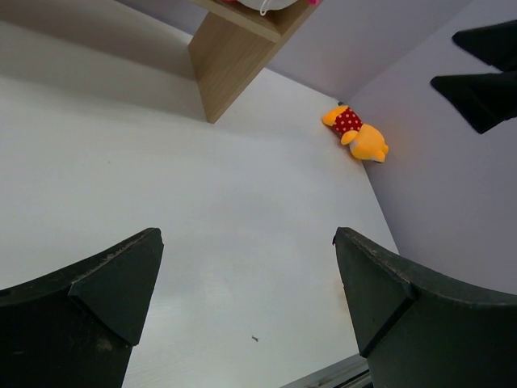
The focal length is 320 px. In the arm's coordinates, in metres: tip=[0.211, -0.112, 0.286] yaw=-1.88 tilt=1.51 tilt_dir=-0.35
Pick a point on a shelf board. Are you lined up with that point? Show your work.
Shelf board: at (246, 18)
Going straight down, the gripper lands at: (97, 333)
Offset right in the image ≈ 0.032 m
Offset up in the image ≈ 0.350 m
Image right, in the arm's axes = (cos(yaw), sin(yaw)) = (cos(-1.88), sin(-1.88)) = (-0.304, -0.953)
Image up, in the arm's axes = (-sin(yaw), cos(yaw)) = (0.953, -0.304)
Move = offset right × image right + offset up × image up = 0.032 × (-0.304, -0.953) + 0.350 × (0.953, -0.304) = (0.324, -0.137) m
Target = tip + move = (0.211, -0.112) + (0.324, -0.137) = (0.535, -0.249) m
Distance to move = √(0.324² + (-0.137)²) = 0.352 m
Lined up (within 0.02 m)? 0.352 ≥ 0.02, so no
